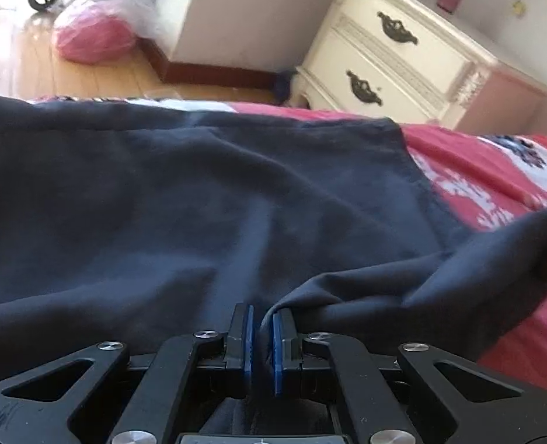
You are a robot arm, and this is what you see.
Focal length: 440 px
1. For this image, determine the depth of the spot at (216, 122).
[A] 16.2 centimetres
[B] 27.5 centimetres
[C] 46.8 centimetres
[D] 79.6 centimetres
B
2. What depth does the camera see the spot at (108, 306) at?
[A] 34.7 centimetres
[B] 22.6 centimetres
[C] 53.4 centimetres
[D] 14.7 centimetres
D
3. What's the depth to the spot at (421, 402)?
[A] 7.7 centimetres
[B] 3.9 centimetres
A
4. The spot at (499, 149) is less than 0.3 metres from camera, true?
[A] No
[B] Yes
A
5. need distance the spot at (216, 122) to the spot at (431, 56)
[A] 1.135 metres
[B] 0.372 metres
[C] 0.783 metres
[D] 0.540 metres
C
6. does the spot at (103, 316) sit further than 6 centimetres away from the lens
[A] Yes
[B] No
A
